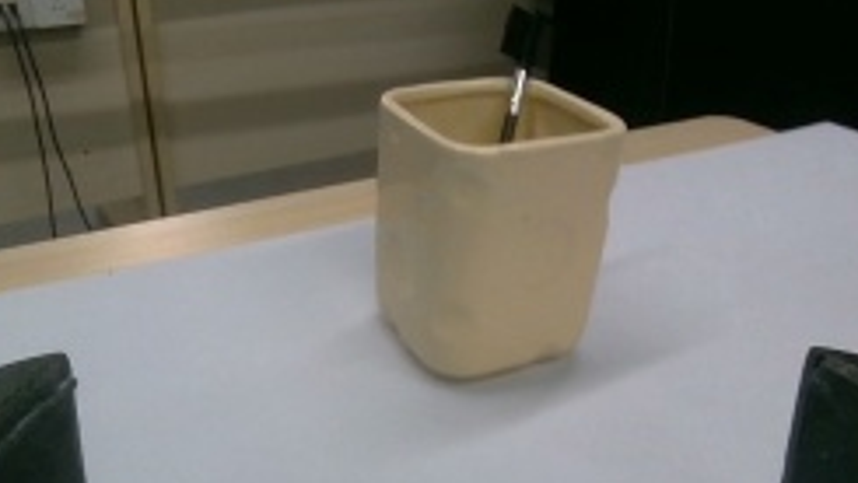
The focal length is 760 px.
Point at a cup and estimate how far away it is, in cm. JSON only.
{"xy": [495, 208], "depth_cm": 28.2}
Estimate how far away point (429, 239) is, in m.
0.302
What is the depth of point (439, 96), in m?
0.335
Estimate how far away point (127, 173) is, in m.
1.505
